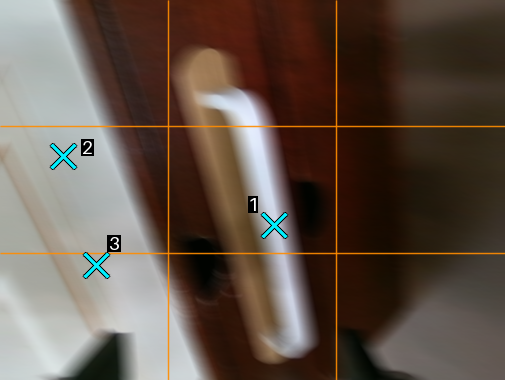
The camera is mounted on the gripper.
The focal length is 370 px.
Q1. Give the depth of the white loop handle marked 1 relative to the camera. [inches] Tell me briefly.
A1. Its depth is about 7.4 inches.

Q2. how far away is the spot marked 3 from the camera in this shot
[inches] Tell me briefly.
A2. About 6.7 inches from the camera.

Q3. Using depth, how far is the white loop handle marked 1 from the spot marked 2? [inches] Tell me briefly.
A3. Somewhere around 4.0 inches.

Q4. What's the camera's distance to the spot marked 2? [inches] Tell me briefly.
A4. It's 6.1 inches away.

